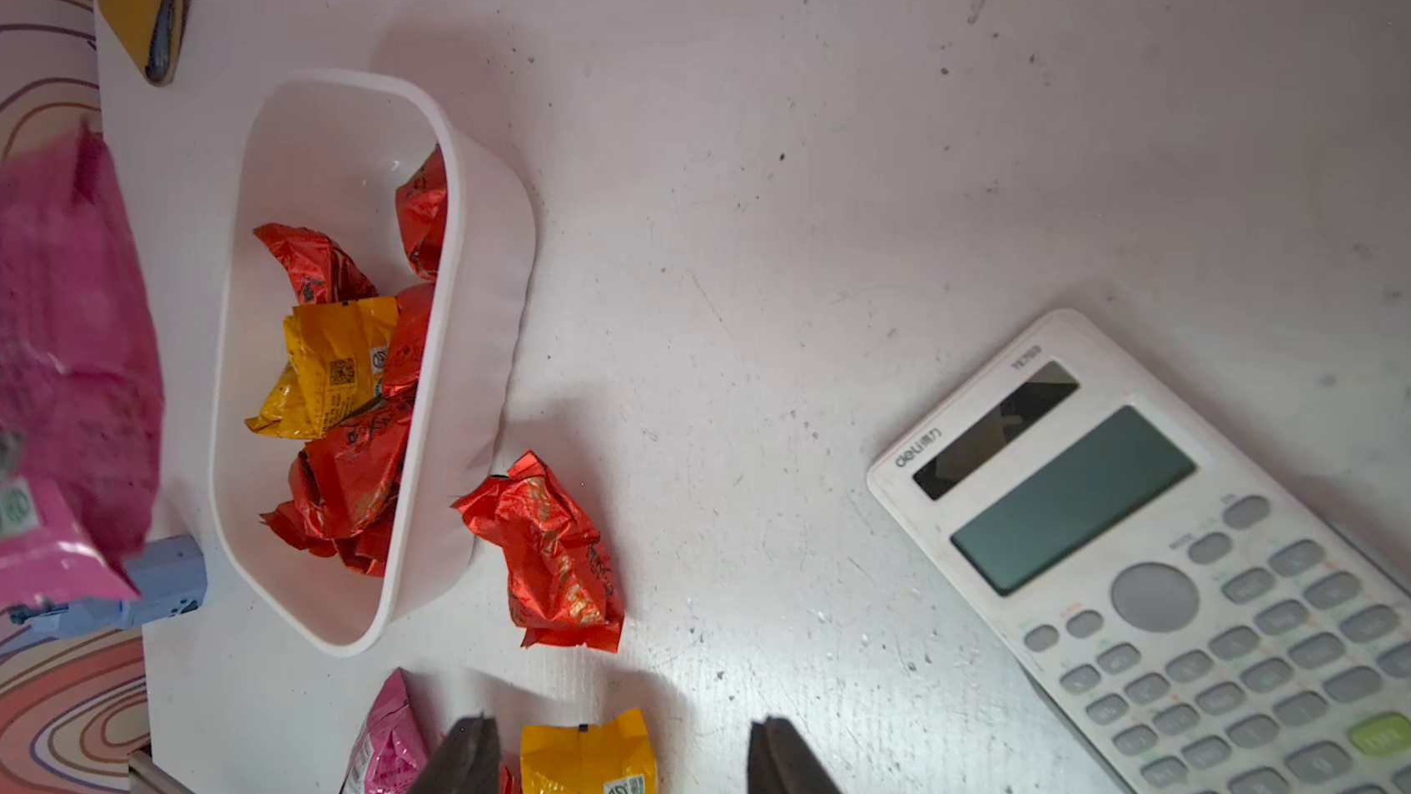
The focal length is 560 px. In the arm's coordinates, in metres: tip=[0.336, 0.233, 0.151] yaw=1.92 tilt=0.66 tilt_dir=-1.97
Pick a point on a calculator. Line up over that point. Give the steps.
Calculator: at (1209, 592)
Going straight down, the gripper lands at: (820, 562)
Error right in the image ≈ 0.107 m
Error up in the image ≈ 0.009 m, after correcting for the viewing angle (in raw pixels, the point is below the landing spot)
Image right, in the arm's axes = (cos(yaw), sin(yaw)) = (cos(1.92), sin(1.92)) = (-0.342, 0.940)
Image up, in the arm's axes = (-sin(yaw), cos(yaw)) = (-0.940, -0.342)
Move = error right * image right + error up * image up = 0.107 * (-0.342, 0.940) + 0.009 * (-0.940, -0.342) = (-0.045, 0.098) m
Target = tip + move = (0.336, 0.233) + (-0.045, 0.098) = (0.291, 0.331) m
Length of the move = sqrt((-0.045)^2 + 0.098^2) = 0.108 m
Lined up already (within 0.02 m)? 0.108 >= 0.02, so no
